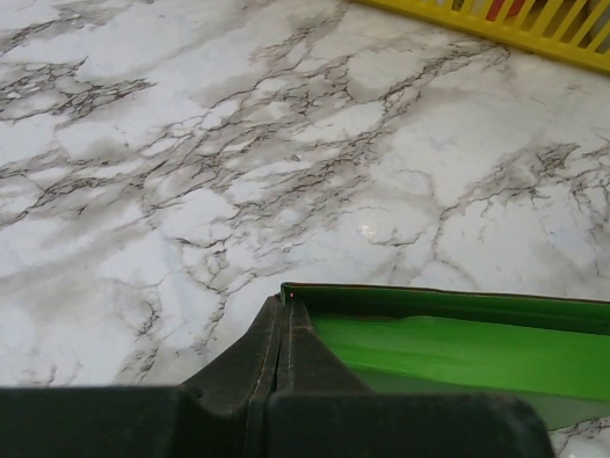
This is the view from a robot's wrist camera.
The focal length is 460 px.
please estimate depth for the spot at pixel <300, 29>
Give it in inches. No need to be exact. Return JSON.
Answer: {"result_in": 15}
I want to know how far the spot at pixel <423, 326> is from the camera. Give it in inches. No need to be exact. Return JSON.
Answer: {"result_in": 6}
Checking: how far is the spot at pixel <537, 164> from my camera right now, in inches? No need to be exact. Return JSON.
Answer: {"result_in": 12}
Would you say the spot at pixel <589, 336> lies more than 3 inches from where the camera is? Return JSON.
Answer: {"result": true}
